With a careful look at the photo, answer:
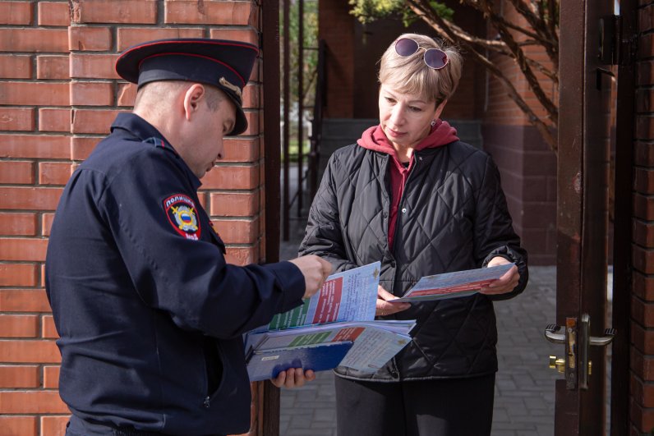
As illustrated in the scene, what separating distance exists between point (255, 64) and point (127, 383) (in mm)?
1406

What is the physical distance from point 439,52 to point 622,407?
141 cm

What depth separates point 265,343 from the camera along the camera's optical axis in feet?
6.68

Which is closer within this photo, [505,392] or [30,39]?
[30,39]

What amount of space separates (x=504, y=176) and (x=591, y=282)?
829cm

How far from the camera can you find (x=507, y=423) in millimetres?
4934

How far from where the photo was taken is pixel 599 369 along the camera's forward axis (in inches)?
105

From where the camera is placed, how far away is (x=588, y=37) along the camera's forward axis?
2.48 metres

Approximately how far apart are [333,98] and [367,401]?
12.3m

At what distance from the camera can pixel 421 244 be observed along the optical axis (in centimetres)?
256

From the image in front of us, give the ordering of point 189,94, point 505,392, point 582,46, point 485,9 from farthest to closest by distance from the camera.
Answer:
point 505,392, point 485,9, point 582,46, point 189,94

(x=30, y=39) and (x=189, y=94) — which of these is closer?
(x=189, y=94)

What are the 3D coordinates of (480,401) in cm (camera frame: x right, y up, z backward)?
(47, -56, -260)

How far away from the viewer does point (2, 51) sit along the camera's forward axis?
281 cm

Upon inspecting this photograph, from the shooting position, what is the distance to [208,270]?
5.33 ft

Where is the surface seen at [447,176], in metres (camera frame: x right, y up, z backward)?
(0.37, 0.13, -2.62)

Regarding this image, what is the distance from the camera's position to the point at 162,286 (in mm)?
1605

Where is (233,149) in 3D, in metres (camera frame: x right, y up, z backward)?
(-0.30, 0.22, -2.75)

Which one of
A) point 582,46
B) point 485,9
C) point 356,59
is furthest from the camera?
point 356,59

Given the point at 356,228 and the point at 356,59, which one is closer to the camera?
the point at 356,228

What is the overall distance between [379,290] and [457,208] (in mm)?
350

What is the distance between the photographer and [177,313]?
1.62m

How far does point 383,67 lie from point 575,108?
595 mm
